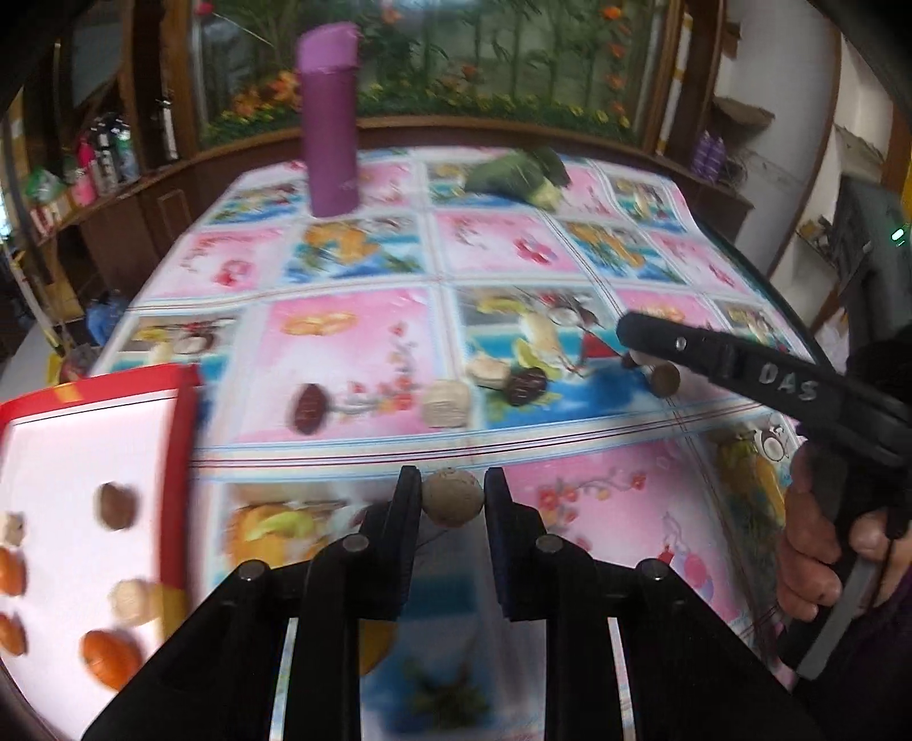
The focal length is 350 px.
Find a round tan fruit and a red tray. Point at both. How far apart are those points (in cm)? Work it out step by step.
Round tan fruit: at (452, 503), depth ≈ 11.6 cm
Red tray: at (183, 456), depth ≈ 14.7 cm
Gap across the image ≈ 14.7 cm
Depth gap = 14.7 - 11.6 = 3.1 cm
Total distance = √(gap across the image² + depth gap²) = √(14.7² + 3.1²) = 15.0 cm
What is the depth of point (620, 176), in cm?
46.7
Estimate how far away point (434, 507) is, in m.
0.12
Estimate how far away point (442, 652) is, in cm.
11.7
